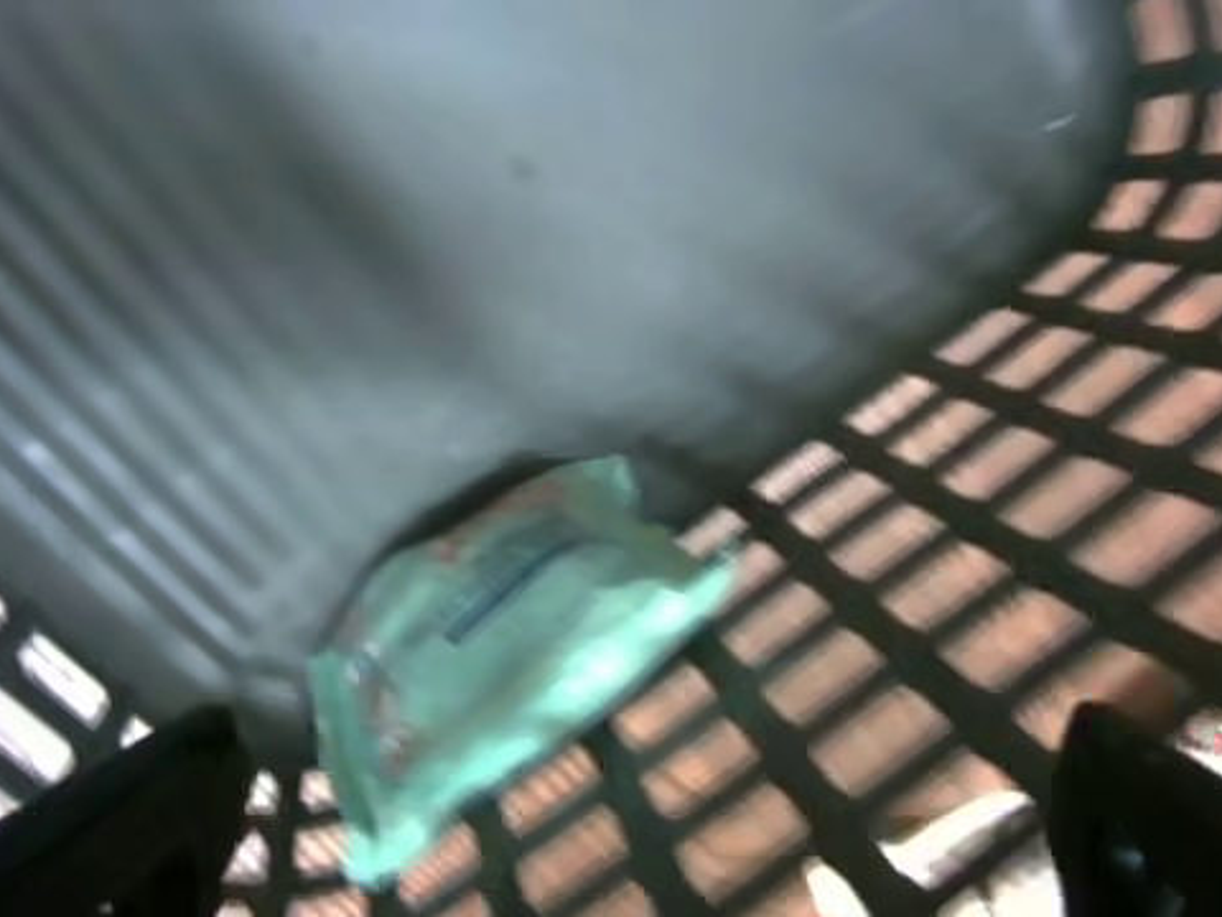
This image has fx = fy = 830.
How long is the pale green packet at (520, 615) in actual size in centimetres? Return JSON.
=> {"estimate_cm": 10.9}
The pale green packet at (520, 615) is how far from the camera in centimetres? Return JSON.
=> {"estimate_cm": 21.7}
